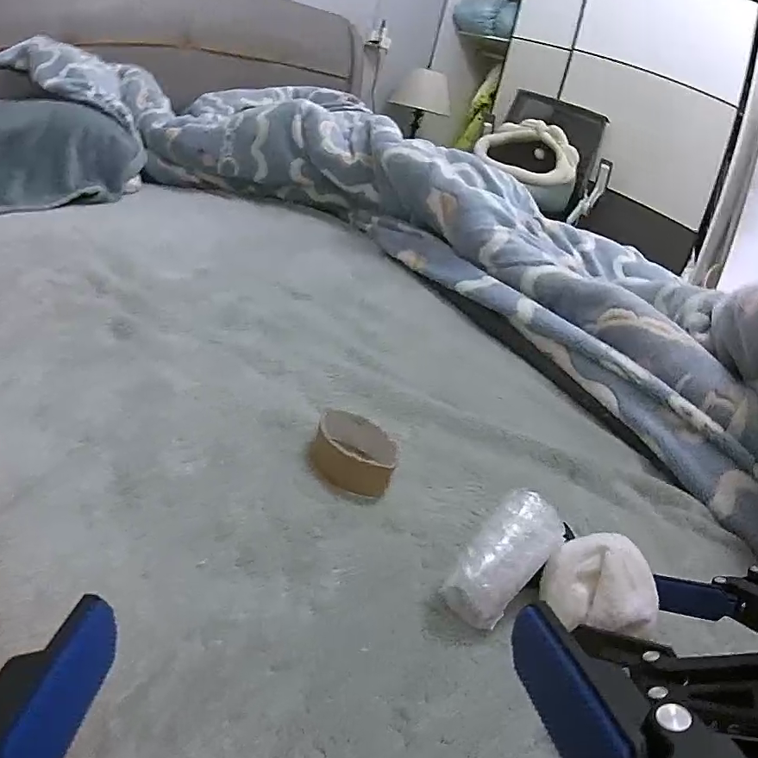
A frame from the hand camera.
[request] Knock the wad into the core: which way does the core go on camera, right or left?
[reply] left
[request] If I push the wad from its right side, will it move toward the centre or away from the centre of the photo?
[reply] toward the centre
